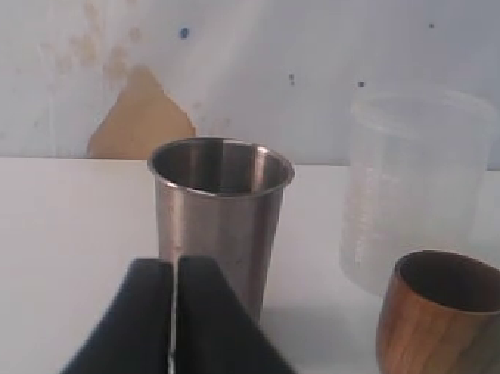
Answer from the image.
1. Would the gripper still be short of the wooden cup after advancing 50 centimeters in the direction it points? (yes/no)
No
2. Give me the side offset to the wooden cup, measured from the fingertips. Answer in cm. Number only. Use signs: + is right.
+14.8
